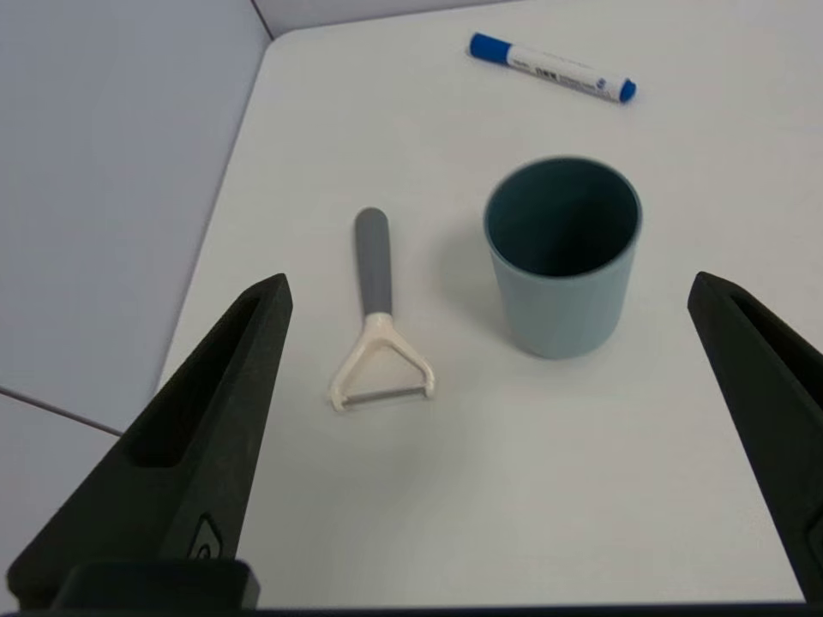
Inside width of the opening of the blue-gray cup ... 68 millimetres
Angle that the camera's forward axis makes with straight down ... 32 deg
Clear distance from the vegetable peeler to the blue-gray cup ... 59 millimetres
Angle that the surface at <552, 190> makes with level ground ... 85 deg
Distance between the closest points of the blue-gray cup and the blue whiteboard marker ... 153 millimetres
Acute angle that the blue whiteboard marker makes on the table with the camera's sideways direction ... 38 deg
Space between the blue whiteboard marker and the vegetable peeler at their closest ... 174 millimetres
